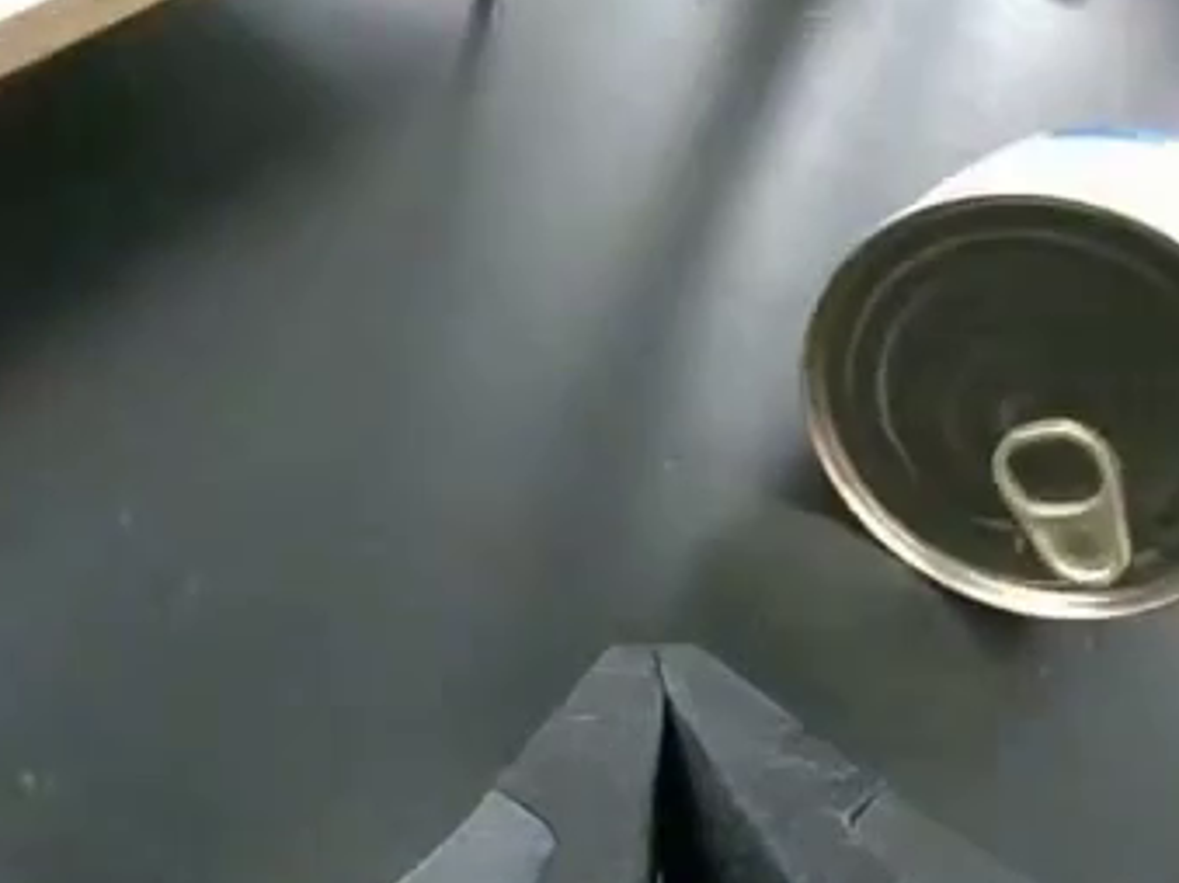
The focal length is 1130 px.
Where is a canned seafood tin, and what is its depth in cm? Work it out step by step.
Location: (1059, 363)
Edges: (1009, 610), (1106, 130)
Span in the image = √((1106 − 1009)² + (610 − 130)²) = 490 px
Actual span ≈ 8.5 cm
Distance from the camera = focal length × actual span / span in the image = 1130 × 8.5 / 490 = 19.6 cm
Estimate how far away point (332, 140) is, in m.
0.268
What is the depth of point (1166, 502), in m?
0.184
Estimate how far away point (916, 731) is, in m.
0.210
